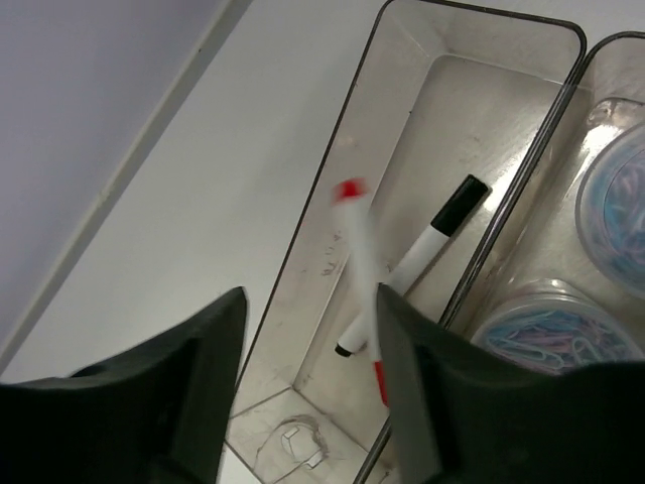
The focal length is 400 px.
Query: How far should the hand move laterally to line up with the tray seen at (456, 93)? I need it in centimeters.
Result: 7.2 cm right
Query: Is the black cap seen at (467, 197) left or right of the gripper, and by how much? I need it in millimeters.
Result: 75 mm right
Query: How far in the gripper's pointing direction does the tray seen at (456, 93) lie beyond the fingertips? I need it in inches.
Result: 4.2 in
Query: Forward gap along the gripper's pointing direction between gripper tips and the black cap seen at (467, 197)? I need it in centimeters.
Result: 6.1 cm
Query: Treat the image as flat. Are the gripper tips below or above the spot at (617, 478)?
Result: above
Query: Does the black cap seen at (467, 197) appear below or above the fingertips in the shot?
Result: above
